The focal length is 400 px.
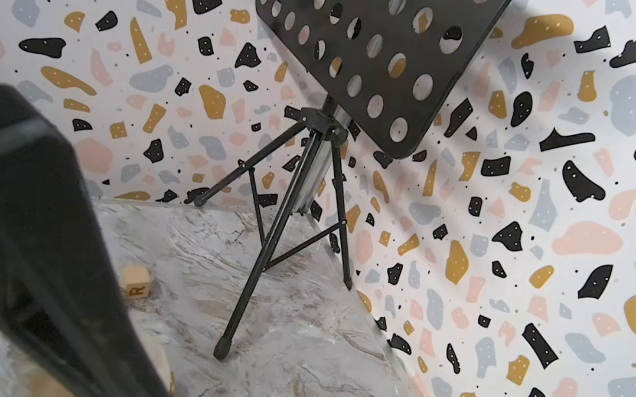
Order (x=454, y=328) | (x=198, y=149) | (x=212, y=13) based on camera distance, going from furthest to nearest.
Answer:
(x=198, y=149) > (x=212, y=13) > (x=454, y=328)

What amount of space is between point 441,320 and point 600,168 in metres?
0.292

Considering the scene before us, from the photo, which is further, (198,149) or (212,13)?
(198,149)

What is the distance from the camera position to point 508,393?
0.510 m

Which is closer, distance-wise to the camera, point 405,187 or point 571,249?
point 571,249

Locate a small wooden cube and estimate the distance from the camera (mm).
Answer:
(136,282), 515 mm

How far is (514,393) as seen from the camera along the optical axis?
503mm

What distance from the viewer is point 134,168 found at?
2.346ft

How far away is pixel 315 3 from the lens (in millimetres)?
534

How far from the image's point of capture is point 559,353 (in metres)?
0.467

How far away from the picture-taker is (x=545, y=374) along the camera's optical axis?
476 millimetres

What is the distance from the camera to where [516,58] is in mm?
560

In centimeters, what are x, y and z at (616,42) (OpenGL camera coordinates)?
(34.6, 16.4, -46.6)

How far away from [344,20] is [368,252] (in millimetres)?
390

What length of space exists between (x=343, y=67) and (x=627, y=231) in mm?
366

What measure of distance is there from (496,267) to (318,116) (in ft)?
1.043

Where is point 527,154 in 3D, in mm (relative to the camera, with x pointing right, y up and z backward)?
(283, 53, -532)

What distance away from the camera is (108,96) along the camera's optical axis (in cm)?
63.6
